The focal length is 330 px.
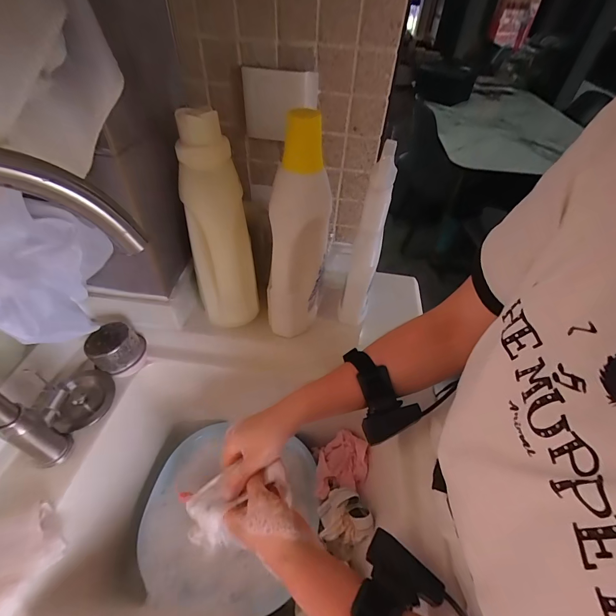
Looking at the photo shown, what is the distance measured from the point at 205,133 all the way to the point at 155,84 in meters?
0.14

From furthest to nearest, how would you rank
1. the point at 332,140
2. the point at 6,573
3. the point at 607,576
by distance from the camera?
1. the point at 332,140
2. the point at 6,573
3. the point at 607,576

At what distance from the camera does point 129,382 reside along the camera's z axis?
481 mm

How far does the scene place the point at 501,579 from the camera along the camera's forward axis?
0.20 m

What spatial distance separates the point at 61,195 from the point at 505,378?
0.32 metres

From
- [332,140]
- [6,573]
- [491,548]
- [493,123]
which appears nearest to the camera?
[491,548]

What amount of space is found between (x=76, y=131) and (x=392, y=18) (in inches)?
14.17

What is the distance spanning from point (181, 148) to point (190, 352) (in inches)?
11.26

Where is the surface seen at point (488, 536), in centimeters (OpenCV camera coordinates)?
(12.0, 15.3, 21.9)

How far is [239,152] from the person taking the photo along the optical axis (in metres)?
0.51

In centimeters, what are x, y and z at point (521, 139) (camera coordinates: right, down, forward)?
(107.2, -84.7, 165.3)

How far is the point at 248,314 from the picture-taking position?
1.534 feet

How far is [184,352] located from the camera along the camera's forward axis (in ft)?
1.66

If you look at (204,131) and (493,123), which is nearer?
(204,131)

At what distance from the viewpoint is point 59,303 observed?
14.21 inches

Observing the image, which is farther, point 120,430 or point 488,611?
point 120,430

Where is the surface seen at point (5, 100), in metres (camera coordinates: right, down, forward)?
(-0.254, -0.174, 0.275)

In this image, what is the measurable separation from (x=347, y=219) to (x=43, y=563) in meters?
0.58

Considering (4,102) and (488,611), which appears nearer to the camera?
(488,611)

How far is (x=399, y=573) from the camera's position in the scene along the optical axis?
29.6 centimetres

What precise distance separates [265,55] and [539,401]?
1.647ft

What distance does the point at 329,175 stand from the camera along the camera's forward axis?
1.691ft

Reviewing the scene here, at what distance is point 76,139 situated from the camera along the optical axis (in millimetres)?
312
